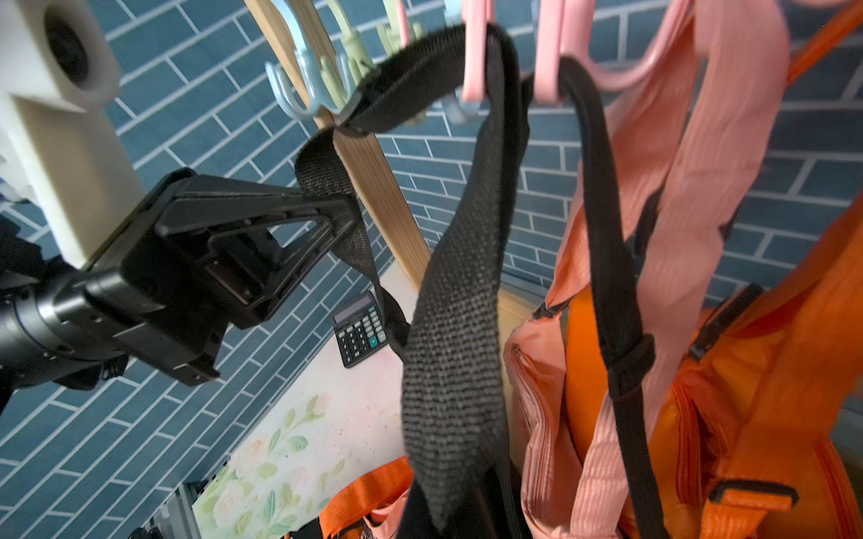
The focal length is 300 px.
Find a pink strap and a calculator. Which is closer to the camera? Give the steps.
Pink strap: pixel (741, 34), depth: about 9.4 cm
Calculator: pixel (358, 324), depth: about 69.6 cm
Compare the depths: 9.4 < 69.6
Answer: pink strap
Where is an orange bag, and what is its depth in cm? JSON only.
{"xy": [747, 465], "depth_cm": 14.5}
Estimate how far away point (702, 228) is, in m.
0.12
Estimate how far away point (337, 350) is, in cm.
70.9
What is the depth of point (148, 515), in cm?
61.2
